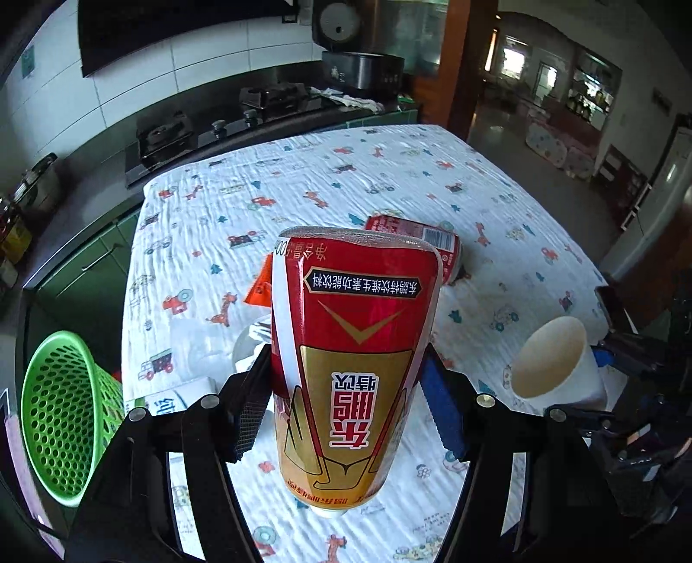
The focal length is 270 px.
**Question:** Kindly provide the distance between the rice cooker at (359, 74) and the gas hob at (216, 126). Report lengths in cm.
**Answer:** About 53.3 centimeters.

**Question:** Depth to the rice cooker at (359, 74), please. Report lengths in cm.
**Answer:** About 75.5 centimeters.

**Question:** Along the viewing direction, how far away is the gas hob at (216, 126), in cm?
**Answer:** About 62.0 centimeters.

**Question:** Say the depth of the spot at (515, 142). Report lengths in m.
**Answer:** About 2.956 meters.

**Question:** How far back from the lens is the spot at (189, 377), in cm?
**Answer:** About 23.3 centimeters.

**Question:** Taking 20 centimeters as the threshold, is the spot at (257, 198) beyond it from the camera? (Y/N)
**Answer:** Y.

